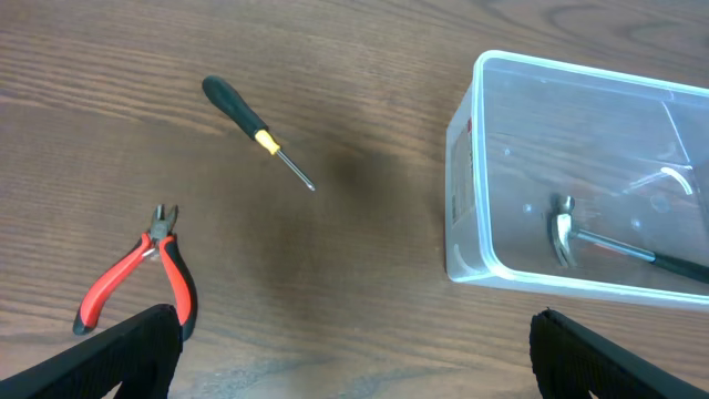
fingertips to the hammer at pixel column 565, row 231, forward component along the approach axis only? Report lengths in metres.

Approximately 0.227 m

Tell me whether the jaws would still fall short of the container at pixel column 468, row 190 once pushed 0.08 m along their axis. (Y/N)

Y

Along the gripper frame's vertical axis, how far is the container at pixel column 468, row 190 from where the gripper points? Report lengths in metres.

Down 0.038 m

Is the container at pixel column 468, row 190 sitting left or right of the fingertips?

Right

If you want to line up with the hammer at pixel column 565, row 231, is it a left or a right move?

Right

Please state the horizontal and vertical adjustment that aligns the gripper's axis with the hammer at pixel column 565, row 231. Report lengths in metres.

Right 0.201 m, down 0.107 m

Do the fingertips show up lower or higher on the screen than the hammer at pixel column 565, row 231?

Lower

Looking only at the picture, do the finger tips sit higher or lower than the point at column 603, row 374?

Higher

